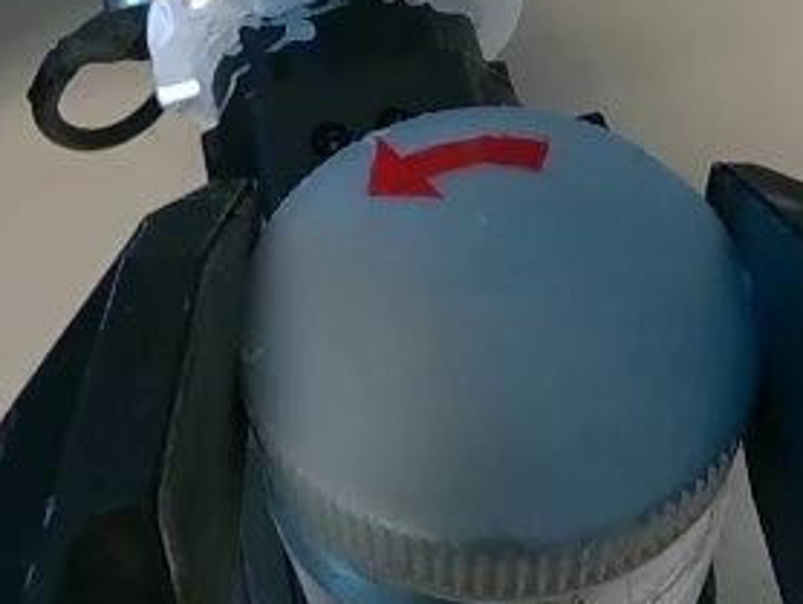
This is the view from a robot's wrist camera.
Prompt: Not the length, the width: how wide is the round grey cap at (501,333)? Answer in cm. Reply in plain English.
Response: roughly 4.6 cm

